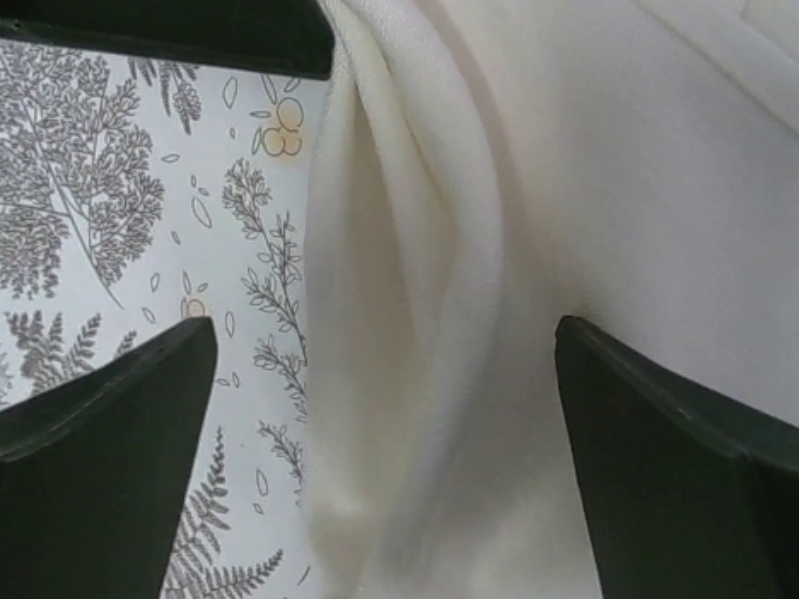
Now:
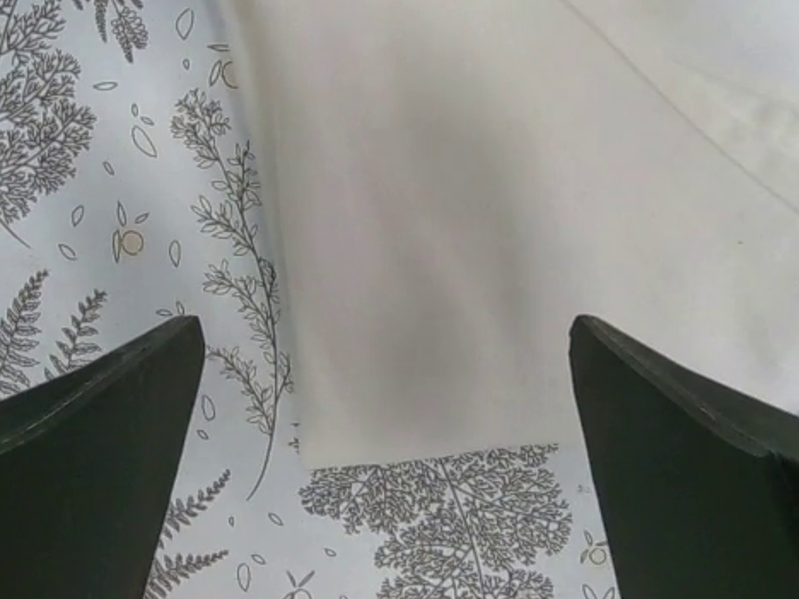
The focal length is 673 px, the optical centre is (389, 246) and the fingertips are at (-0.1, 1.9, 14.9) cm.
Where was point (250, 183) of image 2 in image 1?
[290, 256]
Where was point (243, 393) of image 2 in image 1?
[291, 474]
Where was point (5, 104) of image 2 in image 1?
[102, 178]
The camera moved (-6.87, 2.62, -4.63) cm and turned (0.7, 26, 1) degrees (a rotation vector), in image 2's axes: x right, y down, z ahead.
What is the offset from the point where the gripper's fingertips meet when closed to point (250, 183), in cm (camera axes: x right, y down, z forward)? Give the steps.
In image 1: (290, 256)
Lens distortion: small
Without the rotation = (290, 256) rotated by (-0.7, -26, -1) degrees = (-71, 272)
Disparity in x = -71 - 250 = -321 px
Pixels from centre = -71 - 389 = -460 px
Depth = (focal length · move right - pixels from centre · move ahead) / disparity = (673 · (-6.87) - (-460) · (-4.63)) / (-321) = (-4623.51 - 2129.8) / (-321) = -6753.31 / (-321) = 21.0 cm
Right of the camera = (x - centre x) · depth / focal length = (250 - 389) · 21.0 / 673 = -4.3 cm
Down from the camera = (y - centre y) · depth / focal length = (183 - 246) · 21.0 / 673 = -2.0 cm
From the fingertips = (right, down, depth) - fingertips = (-4.3, -2.0, 21.0) - (-0.1, 1.9, 14.9) = (-4.2, -3.9, 6.1) cm
Would closing now pinch that exact spot? no
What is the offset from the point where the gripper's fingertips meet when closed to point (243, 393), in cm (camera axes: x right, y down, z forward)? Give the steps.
In image 1: (291, 474)
Lens distortion: small
Without the rotation = (291, 474) rotated by (-0.7, -26, -1) degrees = (-66, 534)
Disparity in x = -66 - 243 = -309 px
Pixels from centre = -66 - 389 = -455 px
Depth = (focal length · move right - pixels from centre · move ahead) / disparity = (673 · (-6.87) - (-455) · (-4.63)) / (-309) = (-4623.51 - 2106.65) / (-309) = -6730.16 / (-309) = 21.8 cm
Right of the camera = (x - centre x) · depth / focal length = (243 - 389) · 21.8 / 673 = -4.7 cm
Down from the camera = (y - centre y) · depth / focal length = (393 - 246) · 21.8 / 673 = 4.8 cm
From the fingertips = (right, down, depth) - fingertips = (-4.7, 4.8, 21.8) - (-0.1, 1.9, 14.9) = (-4.6, 2.9, 6.9) cm
Would closing now pinch that exact spot? no
